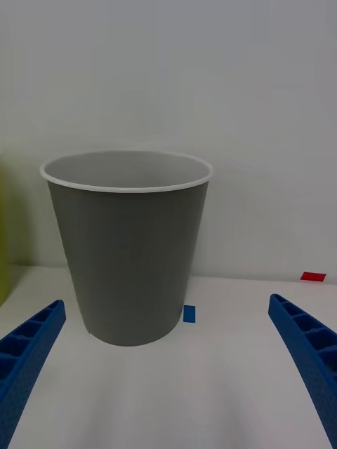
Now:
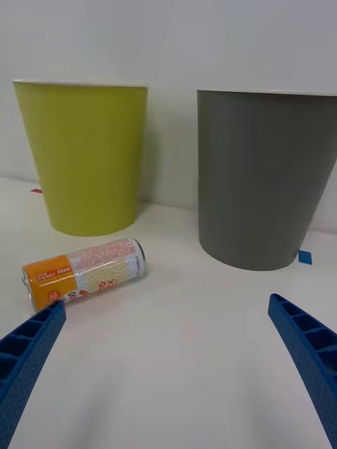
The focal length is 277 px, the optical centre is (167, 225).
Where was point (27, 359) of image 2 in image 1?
on the gripper
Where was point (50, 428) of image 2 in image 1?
out of view
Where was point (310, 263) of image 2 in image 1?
[194, 321]
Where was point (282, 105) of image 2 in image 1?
[131, 203]
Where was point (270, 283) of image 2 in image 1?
[155, 359]
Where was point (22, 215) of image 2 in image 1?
out of view
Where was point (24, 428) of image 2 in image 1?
out of view
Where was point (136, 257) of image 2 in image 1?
out of view
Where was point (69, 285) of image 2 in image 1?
out of view
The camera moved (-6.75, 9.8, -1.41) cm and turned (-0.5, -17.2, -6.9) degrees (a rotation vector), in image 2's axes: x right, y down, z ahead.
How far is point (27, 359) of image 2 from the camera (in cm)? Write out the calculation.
In image 1: it moves with the camera, so can't triangulate
Depth: about 10.6 cm
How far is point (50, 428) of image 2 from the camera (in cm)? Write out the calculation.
In image 1: out of view, so can't triangulate
Depth: about 20.0 cm
